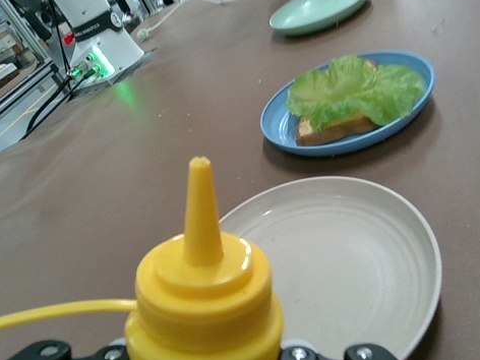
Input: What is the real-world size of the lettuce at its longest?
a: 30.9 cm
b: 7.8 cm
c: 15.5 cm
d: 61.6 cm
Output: c
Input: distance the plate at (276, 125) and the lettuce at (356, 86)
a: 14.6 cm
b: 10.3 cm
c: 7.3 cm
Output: b
